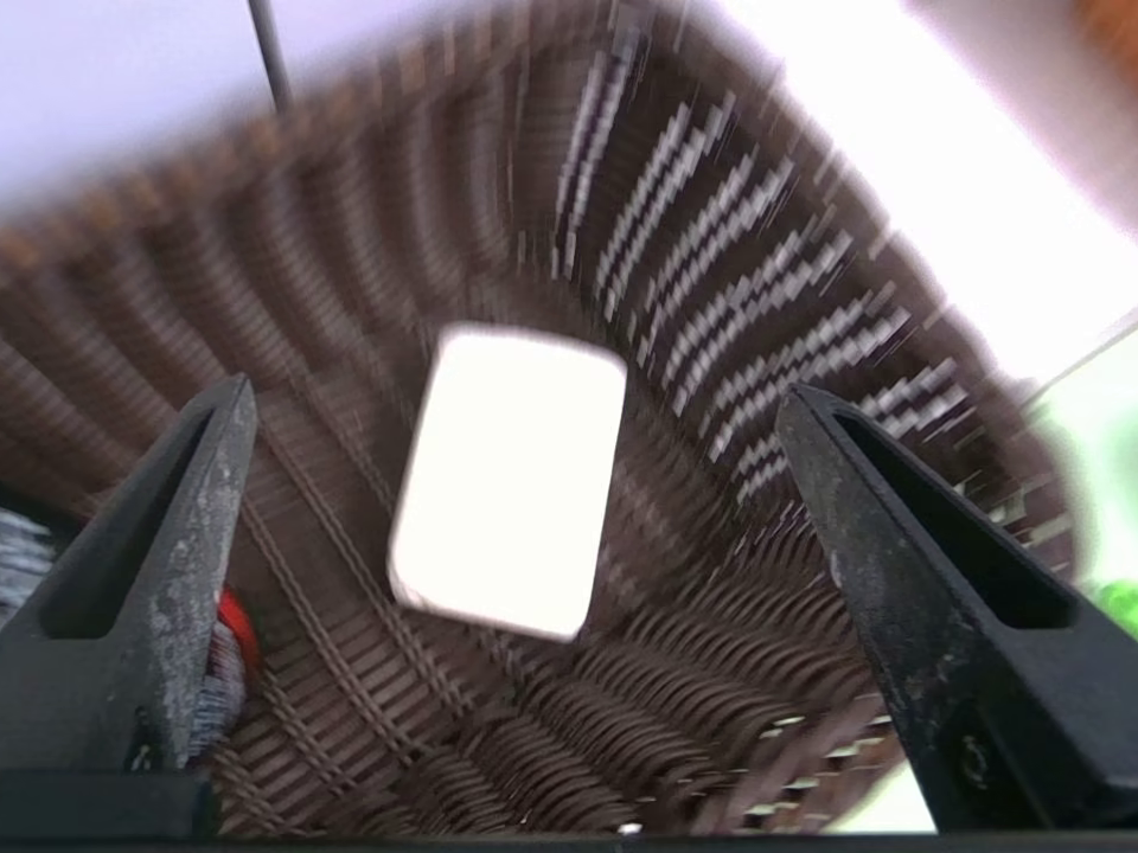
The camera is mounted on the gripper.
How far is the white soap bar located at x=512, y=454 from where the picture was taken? Close to 23 cm.
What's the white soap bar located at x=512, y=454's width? About 6 cm, judging by the image.
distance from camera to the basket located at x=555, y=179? The basket located at x=555, y=179 sits about 25 cm away.
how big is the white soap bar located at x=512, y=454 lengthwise It's 9 cm long.
